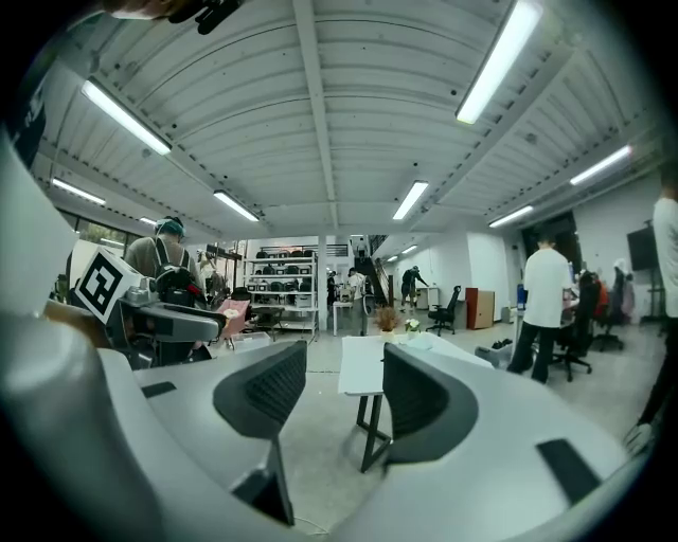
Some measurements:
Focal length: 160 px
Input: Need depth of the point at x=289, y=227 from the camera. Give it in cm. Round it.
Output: 437 cm
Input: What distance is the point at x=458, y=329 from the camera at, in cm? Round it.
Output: 307 cm
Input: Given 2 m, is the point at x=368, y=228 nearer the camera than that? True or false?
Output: False
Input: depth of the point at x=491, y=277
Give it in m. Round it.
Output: 3.00 m
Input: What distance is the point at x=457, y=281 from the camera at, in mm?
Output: 3517 mm
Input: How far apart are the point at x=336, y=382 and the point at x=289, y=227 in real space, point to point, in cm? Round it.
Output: 397 cm
